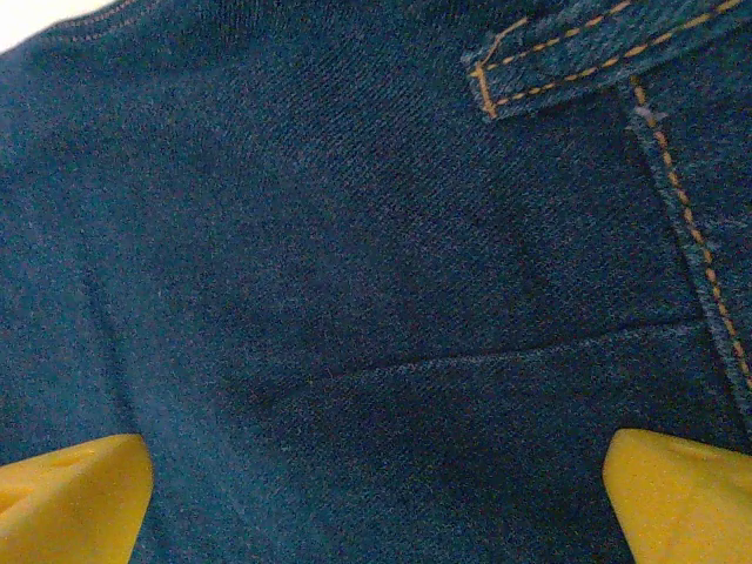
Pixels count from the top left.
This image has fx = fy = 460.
Question: A pointer held at the stitched denim at <377, 308> should indicate the stitched pocket at <534, 65>. Which way in the image does it aim horizontally, left or right?
Answer: right

Question: If someone at the camera is told to take the rightmost of the two, which do they pick, the stitched pocket at <534, 65> or the stitched denim at <377, 308>?
Answer: the stitched pocket

